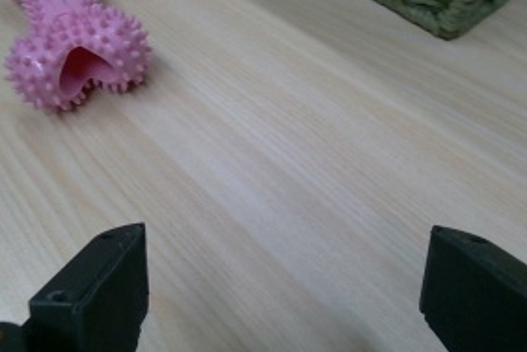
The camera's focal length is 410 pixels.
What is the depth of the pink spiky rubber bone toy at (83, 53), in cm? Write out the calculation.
Physical span ~ 5.2 cm
Edges: (12, 53), (148, 53)
Span in pixels = 148 - 12 = 136 px
Distance from the camera = focal length * physical span / span in pixels = 410 * 5.2 / 136 = 15.7 cm
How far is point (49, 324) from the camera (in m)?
0.064
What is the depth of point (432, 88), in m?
0.172
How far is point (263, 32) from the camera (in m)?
0.194
